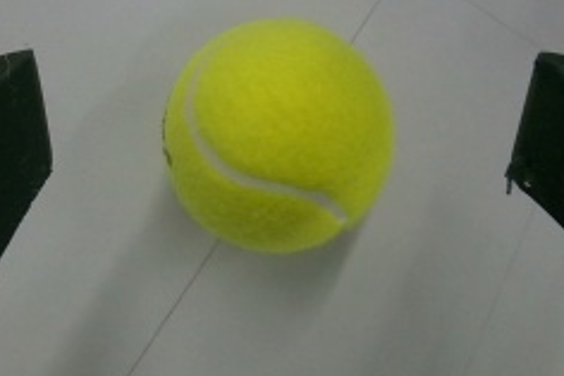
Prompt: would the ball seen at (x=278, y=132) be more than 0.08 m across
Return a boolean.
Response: False

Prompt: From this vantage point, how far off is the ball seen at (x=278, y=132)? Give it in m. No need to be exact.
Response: 0.12

